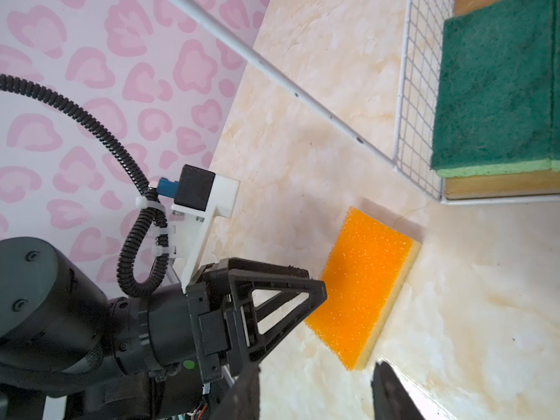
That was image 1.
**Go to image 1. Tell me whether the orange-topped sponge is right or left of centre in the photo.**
Right

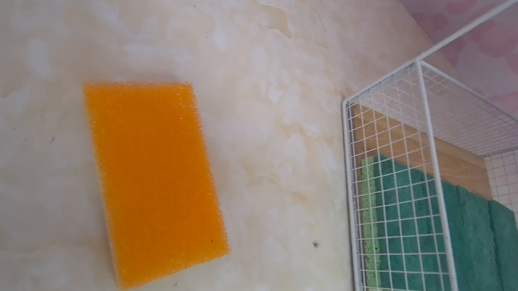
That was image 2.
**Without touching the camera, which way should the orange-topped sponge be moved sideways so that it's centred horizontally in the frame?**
Right

